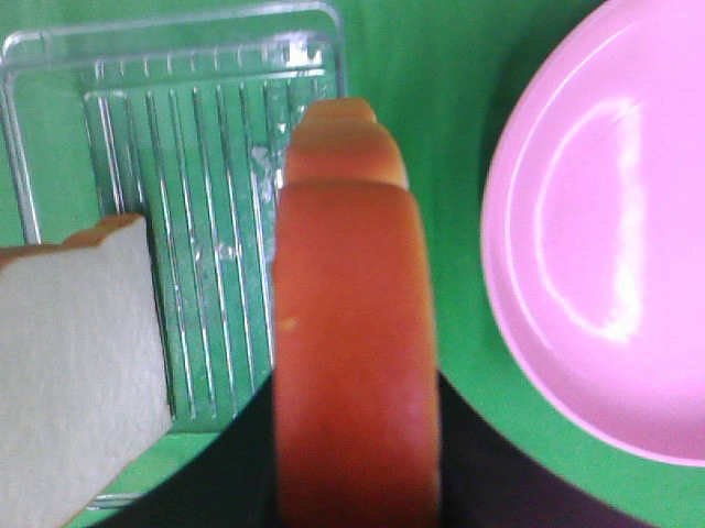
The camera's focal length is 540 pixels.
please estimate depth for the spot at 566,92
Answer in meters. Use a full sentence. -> The camera sees the spot at 566,92 at a depth of 0.234 meters.
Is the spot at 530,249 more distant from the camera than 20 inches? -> no
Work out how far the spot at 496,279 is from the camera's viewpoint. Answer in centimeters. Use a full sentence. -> Looking through the camera, the spot at 496,279 is about 23.7 centimeters away.
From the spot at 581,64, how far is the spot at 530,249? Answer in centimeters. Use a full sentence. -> The direct distance between the spot at 581,64 and the spot at 530,249 works out to 8.2 centimeters.
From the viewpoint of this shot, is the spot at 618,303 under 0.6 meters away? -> yes
